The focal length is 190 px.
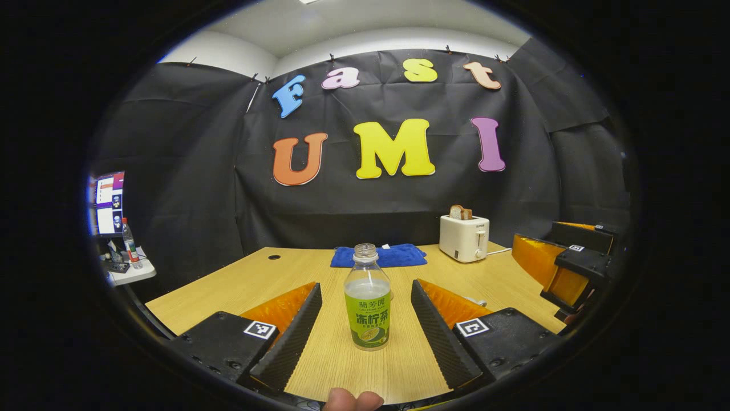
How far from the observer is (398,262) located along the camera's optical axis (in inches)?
21.76

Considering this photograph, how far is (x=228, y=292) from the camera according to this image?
0.320 m

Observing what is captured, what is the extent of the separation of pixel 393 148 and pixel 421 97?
34.5 centimetres

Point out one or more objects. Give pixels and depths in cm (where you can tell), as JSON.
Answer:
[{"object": "toaster", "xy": [463, 237], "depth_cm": 48.2}, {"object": "counter", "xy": [240, 279], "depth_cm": 40.3}, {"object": "towel", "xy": [384, 257], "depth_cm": 58.9}, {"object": "water bottle", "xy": [367, 297]}]

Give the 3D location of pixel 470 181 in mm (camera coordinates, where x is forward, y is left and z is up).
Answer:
(660, -443, 126)

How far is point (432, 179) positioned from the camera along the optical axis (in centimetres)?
68.4

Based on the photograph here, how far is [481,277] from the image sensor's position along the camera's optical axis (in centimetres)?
38.0

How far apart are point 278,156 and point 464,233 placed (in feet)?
2.836

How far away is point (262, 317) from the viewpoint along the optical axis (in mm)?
80

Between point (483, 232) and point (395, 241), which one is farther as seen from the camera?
point (395, 241)

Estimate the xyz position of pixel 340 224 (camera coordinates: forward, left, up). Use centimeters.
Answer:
(73.6, 10.2, -7.7)

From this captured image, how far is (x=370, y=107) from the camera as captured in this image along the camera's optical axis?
71.8cm

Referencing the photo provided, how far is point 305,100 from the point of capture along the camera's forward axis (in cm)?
79.7

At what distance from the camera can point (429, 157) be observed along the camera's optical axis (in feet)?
2.243

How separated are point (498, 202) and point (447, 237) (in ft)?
1.168

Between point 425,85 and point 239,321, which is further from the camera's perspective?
point 425,85

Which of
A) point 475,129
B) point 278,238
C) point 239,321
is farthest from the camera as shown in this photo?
point 278,238

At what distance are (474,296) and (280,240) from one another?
81.1 cm
